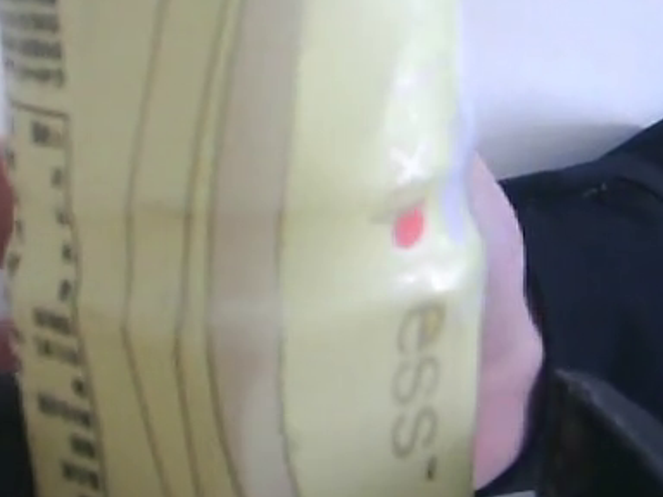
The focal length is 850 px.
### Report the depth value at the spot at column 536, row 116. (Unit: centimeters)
Estimated at 30.6 cm.

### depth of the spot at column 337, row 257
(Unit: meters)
That's 0.076 m.

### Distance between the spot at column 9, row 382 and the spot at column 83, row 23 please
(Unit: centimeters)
I get 5.6 cm.

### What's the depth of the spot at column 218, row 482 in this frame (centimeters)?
It's 8.1 cm away.

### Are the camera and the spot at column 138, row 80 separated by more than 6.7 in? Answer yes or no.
No

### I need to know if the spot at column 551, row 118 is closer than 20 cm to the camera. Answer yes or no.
No

